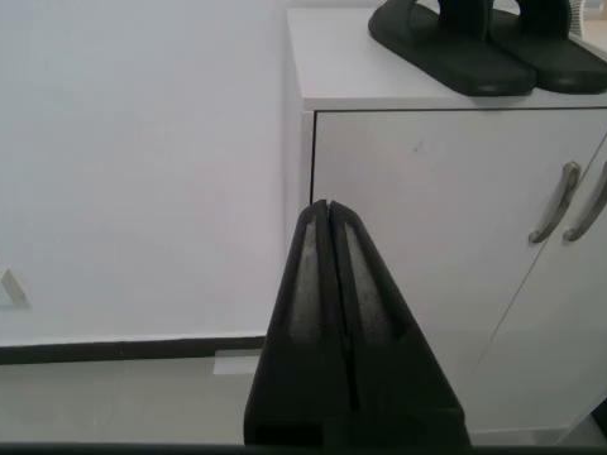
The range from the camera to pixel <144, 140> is 56 centimetres.
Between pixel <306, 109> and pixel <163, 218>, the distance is 42 centimetres.
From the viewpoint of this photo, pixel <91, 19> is 47 centimetres away.
